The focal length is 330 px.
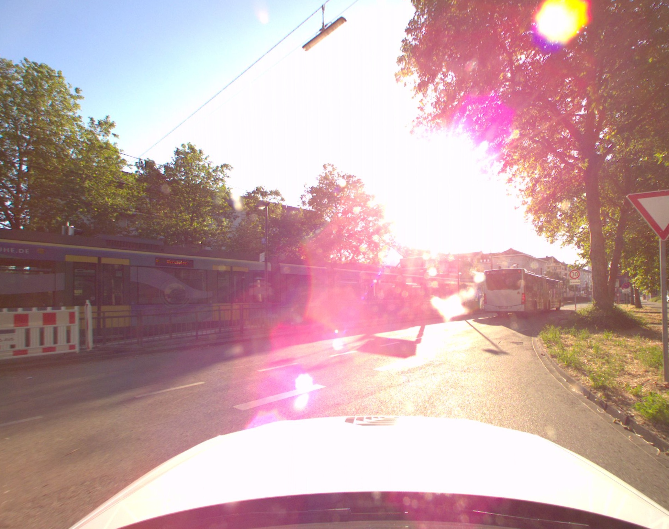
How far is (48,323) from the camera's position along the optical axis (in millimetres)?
7519

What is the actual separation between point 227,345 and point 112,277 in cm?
428

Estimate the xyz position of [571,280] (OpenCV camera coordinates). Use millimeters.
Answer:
(14690, 942, 19195)

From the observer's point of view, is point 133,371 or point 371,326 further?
point 371,326

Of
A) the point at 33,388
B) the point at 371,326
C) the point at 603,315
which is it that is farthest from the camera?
the point at 371,326

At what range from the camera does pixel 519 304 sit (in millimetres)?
18713

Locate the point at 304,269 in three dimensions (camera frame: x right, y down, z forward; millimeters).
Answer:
(-1347, 282, 16487)

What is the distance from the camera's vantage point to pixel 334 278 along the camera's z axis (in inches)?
700

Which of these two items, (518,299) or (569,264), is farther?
(569,264)

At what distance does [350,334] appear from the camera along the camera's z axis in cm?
1219

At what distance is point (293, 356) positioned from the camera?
805 centimetres

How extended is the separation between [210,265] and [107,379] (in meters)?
7.26

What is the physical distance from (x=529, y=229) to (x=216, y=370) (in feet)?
75.1

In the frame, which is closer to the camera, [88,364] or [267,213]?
[88,364]

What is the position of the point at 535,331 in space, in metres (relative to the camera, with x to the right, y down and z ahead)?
(8.06, 2.62, 12.43)

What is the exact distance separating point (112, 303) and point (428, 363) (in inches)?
380

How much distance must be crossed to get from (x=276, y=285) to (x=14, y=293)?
26.5 ft

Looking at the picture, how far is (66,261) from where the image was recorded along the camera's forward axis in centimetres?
1028

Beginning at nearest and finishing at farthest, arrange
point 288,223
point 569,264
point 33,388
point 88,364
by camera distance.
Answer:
point 33,388
point 88,364
point 569,264
point 288,223

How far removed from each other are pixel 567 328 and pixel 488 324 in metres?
4.57

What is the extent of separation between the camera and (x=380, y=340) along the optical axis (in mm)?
10398

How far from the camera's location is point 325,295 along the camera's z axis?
17.3 meters

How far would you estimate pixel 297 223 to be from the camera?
3967cm
